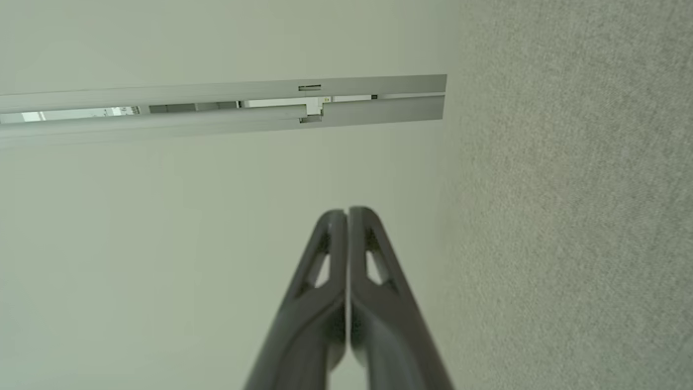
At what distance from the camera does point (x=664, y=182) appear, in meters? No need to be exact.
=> Around 0.18 m.
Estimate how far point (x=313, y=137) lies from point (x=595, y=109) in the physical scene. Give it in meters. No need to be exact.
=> Just about 0.60 m.
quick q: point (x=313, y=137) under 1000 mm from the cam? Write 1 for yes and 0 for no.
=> 1
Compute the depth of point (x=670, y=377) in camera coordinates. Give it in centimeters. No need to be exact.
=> It's 18 cm away.
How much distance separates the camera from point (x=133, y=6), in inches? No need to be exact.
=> It's about 26 in away.
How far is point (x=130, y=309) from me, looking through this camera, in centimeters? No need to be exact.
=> Roughly 93 cm.
